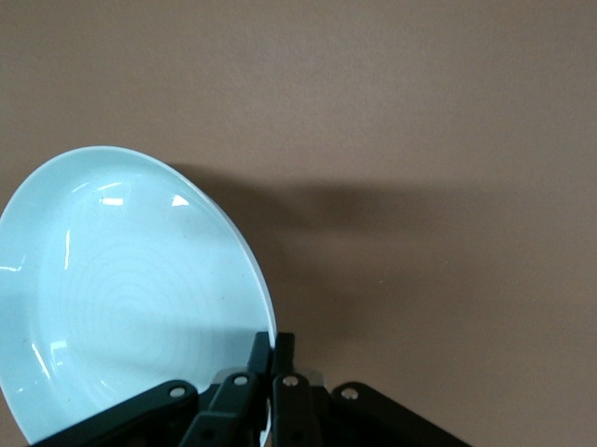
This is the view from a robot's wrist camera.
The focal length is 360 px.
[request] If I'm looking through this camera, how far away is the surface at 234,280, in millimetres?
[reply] 169 millimetres
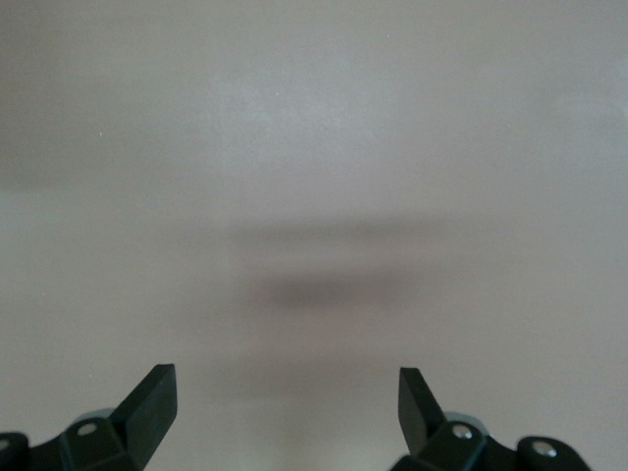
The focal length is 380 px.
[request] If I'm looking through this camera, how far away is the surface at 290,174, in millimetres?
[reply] 510 millimetres
